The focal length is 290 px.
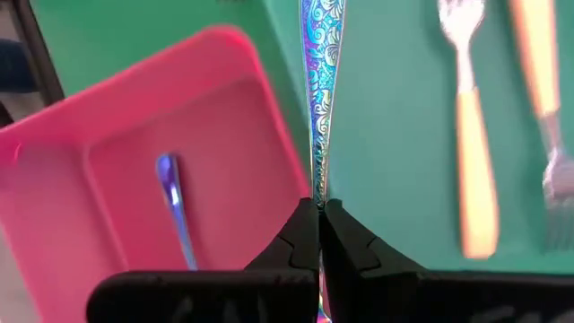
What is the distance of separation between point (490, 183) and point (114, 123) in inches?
10.20

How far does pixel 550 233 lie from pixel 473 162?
0.213 feet

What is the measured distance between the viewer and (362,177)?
0.197 metres

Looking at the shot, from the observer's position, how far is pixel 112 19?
227 millimetres

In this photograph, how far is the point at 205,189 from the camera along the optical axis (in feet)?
0.730

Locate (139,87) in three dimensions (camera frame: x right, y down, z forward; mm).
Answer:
(-91, -46, 177)

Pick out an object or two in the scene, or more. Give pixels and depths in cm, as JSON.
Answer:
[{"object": "iridescent fork", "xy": [319, 90], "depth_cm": 10.0}, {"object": "pink tray", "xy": [134, 153], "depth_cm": 23.1}]

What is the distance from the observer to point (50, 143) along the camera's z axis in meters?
0.204

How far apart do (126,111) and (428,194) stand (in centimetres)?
21.3

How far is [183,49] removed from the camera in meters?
0.156

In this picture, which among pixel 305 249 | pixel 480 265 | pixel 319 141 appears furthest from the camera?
pixel 480 265

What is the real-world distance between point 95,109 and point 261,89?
10.8cm

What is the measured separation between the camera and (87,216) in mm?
225

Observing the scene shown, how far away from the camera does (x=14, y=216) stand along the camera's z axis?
0.178m

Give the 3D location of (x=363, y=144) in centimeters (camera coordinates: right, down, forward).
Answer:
(5.0, -1.3, 19.6)

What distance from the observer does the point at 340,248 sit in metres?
0.073

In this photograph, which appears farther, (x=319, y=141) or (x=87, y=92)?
(x=87, y=92)

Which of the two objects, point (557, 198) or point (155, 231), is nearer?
point (557, 198)
